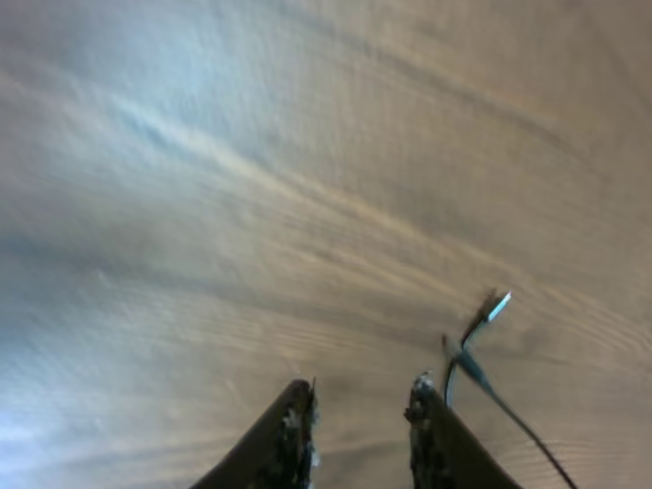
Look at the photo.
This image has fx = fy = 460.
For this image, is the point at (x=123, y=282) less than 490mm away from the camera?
yep
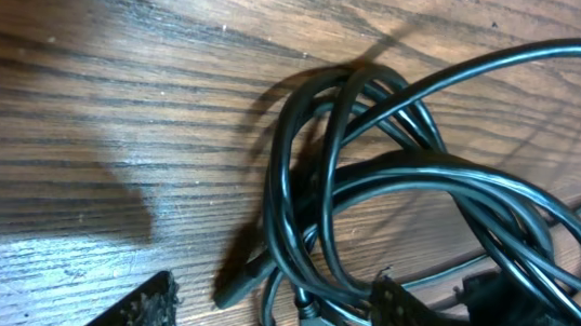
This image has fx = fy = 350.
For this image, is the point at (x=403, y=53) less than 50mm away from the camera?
nope
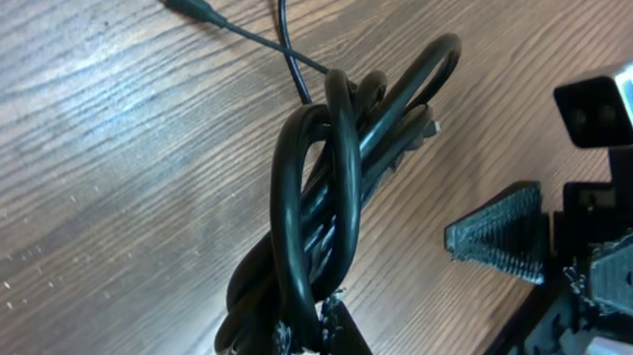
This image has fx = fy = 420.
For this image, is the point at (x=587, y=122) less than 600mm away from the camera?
yep
